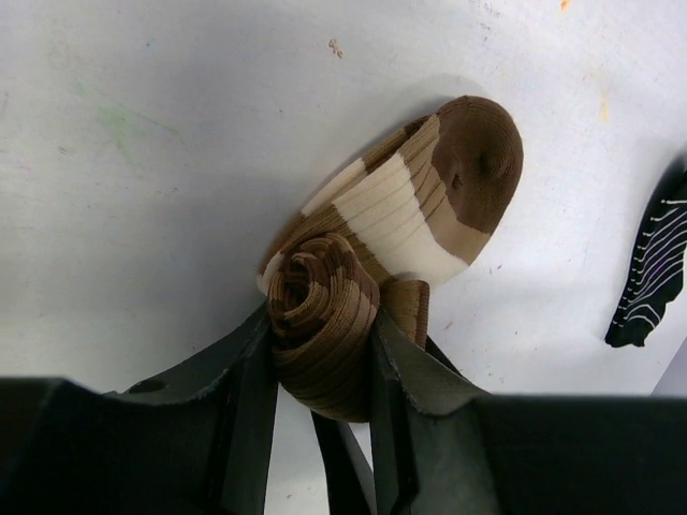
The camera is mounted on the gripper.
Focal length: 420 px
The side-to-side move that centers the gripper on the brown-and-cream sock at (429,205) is 3.6 centimeters right.
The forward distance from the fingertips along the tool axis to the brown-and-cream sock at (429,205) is 2.7 centimeters.
